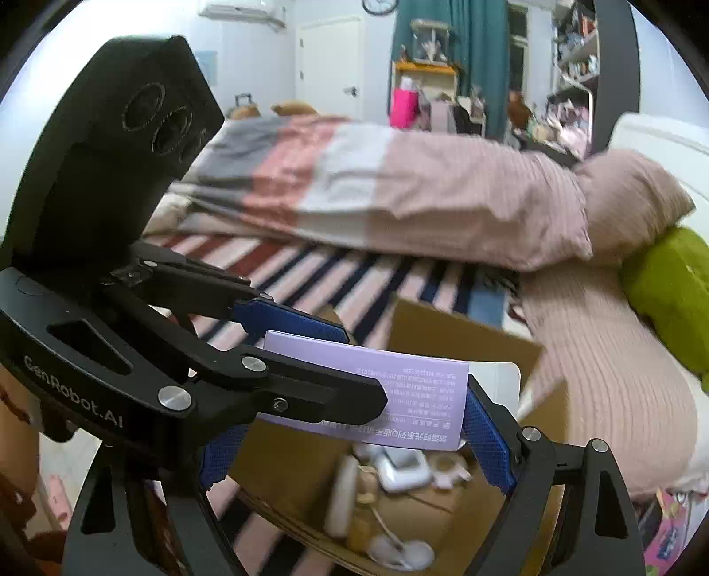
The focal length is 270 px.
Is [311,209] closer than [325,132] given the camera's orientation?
Yes

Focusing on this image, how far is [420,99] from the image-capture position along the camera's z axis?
2.04 m

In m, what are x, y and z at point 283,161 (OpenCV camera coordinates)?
(-0.173, -0.350, 0.597)

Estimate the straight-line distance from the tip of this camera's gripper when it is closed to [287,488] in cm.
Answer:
12.0

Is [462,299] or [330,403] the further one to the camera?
[462,299]

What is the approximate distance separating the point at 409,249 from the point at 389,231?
0.05m

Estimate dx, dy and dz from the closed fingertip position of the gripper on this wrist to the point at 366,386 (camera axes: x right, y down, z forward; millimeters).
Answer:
(3, -9, -42)

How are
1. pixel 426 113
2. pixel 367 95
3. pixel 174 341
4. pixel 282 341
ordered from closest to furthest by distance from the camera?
1. pixel 174 341
2. pixel 282 341
3. pixel 426 113
4. pixel 367 95

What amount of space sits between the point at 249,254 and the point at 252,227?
0.09 metres

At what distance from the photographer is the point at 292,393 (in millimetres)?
71

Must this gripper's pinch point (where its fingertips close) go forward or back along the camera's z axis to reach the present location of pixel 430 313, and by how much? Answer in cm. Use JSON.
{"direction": "forward", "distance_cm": 7.8}

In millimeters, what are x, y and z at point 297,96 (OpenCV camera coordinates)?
(-726, -2655, 2733)

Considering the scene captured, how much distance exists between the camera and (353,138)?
1.947 ft

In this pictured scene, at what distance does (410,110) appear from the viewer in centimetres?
206.0

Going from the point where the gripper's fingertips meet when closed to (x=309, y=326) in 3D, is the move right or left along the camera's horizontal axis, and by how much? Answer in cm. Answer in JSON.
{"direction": "left", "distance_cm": 2.3}

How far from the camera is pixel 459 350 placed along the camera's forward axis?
20.3 cm

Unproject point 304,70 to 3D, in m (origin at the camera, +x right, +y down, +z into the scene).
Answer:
(-0.622, -2.905, 2.455)

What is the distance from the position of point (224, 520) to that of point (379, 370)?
271 millimetres

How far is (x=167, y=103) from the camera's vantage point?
0.159 ft

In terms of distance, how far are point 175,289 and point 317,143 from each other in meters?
0.64

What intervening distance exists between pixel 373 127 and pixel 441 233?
39.3 cm

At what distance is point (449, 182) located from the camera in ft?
1.52

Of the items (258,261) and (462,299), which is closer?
(462,299)

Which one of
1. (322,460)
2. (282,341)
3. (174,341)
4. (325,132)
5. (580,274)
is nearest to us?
(174,341)

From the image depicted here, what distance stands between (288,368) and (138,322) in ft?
0.16

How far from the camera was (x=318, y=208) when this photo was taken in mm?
544

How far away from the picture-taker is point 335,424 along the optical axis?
0.313 ft
